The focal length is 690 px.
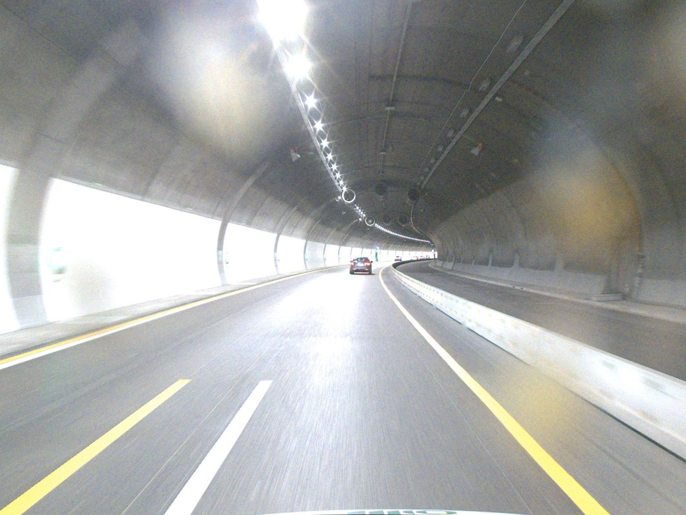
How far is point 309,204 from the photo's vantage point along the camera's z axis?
2329 inches

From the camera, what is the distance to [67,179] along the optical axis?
15812 mm

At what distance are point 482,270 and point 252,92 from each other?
3726 cm

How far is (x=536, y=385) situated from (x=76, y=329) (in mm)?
9035

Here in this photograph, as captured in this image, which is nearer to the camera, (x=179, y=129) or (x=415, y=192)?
(x=179, y=129)

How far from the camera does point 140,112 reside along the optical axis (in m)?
17.3

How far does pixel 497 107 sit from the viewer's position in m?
28.0

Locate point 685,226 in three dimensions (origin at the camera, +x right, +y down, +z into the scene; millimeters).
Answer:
(10431, -893, 20749)

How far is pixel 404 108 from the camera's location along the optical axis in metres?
32.7

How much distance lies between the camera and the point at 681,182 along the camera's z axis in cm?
2035

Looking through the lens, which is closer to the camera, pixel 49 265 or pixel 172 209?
pixel 49 265

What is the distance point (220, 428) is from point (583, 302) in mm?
20079

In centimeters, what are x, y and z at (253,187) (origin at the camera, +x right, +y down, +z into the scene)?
(-462, -344, 3598)

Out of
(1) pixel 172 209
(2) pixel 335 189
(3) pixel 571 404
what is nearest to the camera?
(3) pixel 571 404

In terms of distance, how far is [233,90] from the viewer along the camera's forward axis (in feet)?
70.5

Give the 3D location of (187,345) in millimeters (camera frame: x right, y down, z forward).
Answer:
(-2631, 1411, 11819)

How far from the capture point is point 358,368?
31.3 feet

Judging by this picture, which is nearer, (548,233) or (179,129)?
(179,129)

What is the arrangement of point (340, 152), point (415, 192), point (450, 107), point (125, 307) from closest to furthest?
point (125, 307), point (450, 107), point (340, 152), point (415, 192)

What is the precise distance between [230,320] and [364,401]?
938cm

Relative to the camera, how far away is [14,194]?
13828 millimetres

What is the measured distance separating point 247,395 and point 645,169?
18560 millimetres

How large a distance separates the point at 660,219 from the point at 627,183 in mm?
2018
